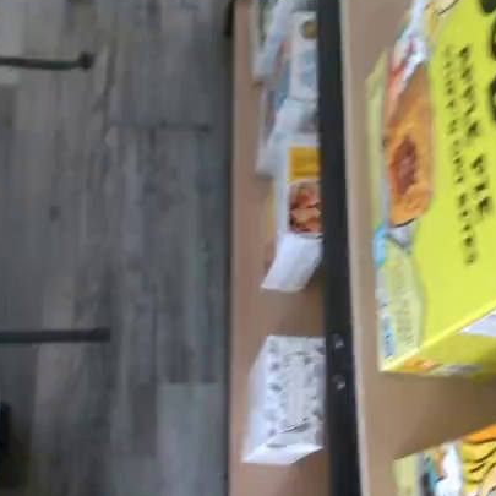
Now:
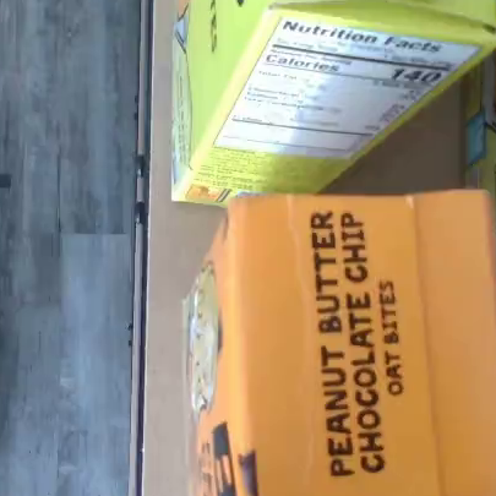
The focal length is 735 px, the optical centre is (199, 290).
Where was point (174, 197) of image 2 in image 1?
[384, 368]
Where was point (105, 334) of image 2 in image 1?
[200, 485]
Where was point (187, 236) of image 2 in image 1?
[395, 402]
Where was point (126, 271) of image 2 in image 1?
[219, 421]
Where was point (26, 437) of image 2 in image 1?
out of view
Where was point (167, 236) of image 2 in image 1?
[377, 402]
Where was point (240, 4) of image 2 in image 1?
out of view
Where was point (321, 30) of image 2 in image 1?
out of view
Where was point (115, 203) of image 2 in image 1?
[208, 355]
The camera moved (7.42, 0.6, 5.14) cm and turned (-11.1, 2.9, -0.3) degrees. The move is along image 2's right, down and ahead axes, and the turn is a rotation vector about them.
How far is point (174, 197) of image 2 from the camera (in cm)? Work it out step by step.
Match in image 1: (384, 368)
Lens distortion: small
Corrected for the turn = (384, 368) rotated by (11.1, -2.9, 0.3) degrees = (344, 226)
Disparity in x = 344 − 174 = 170 px
Pixels from centre = 344 − 199 = 145 px
Depth = (focal length × move right − pixels from centre × move ahead) / disparity = (735 × 7.42 − 145 × 5.14) / 170 = (5453.7 − 745.3) / 170 = 4708.4 / 170 = 27.7 cm
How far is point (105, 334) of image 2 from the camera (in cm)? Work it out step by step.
Match in image 1: (200, 485)
Lens distortion: small
Corrected for the turn = (200, 485) rotated by (11.1, -2.9, 0.3) degrees = (163, 338)
Disparity in x = 163 − 105 = 58 px
Pixels from centre = 163 − 199 = -36 px
Depth = (focal length × move right − pixels from centre × move ahead) / disparity = (735 × 7.42 − (-36) × 5.14) / 58 = (5453.7 − (-185.04)) / 58 = 5638.74 / 58 = 97.2 cm
